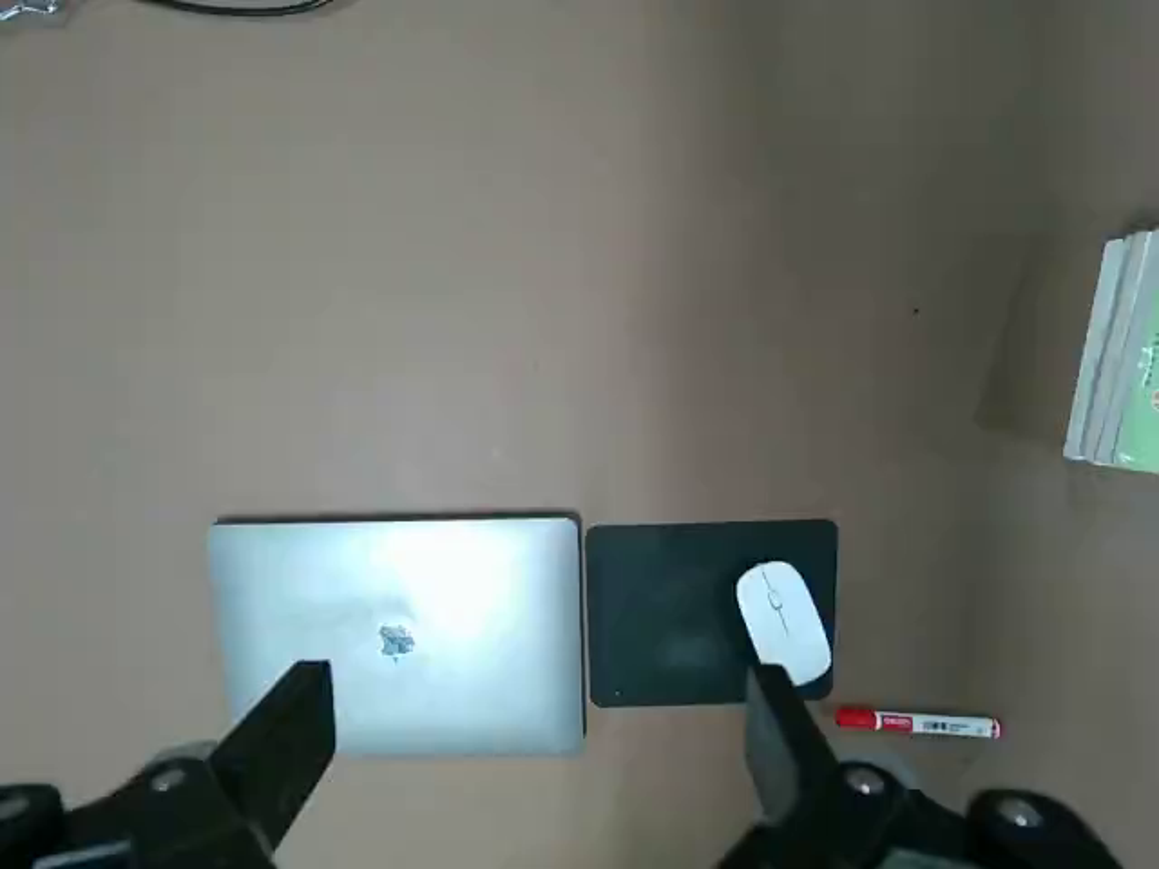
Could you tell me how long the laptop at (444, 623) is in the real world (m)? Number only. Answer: 0.304
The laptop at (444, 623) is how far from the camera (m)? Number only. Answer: 0.587
